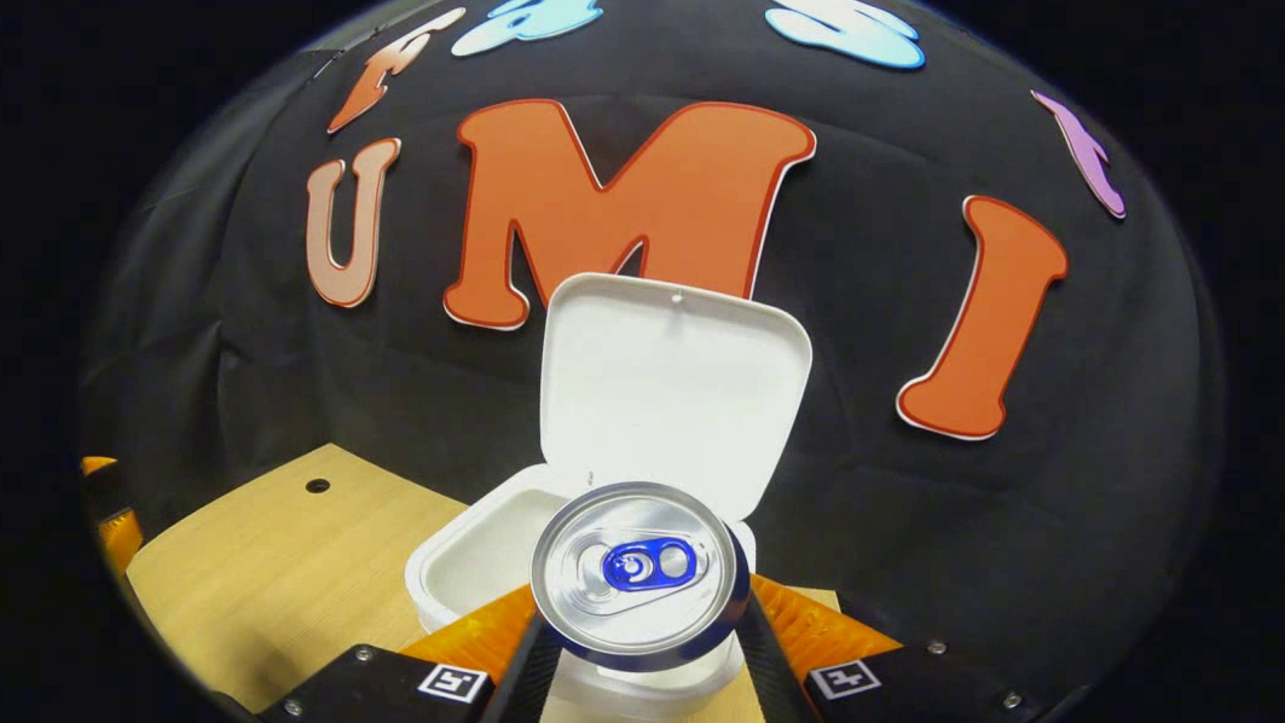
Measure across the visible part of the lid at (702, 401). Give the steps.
Actual size ≈ 19.6 cm
Edge pixels: (542, 360), (792, 424)
Apparent size = √((792 - 542)² + (424 - 360)²) = 258 px
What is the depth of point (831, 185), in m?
0.248
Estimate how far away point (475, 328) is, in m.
0.402
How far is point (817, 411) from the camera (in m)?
0.370
